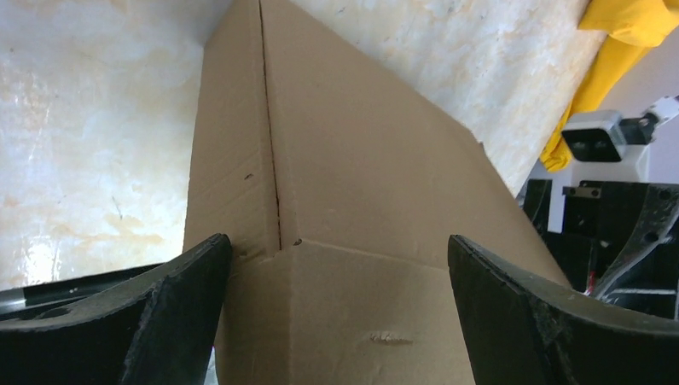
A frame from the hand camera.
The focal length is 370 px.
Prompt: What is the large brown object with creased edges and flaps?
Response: A cardboard box

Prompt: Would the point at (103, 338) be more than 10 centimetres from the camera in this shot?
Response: No

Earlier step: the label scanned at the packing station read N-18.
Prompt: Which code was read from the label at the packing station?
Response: N-18

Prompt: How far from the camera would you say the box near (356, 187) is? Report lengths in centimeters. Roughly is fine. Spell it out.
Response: Sixteen centimetres

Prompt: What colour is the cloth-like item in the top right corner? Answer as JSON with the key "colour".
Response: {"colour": "yellow"}

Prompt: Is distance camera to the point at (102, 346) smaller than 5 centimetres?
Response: No

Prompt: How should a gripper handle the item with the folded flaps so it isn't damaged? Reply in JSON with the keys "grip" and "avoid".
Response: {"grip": "gentle but steady", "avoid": "crushing the sides or tearing the flaps"}

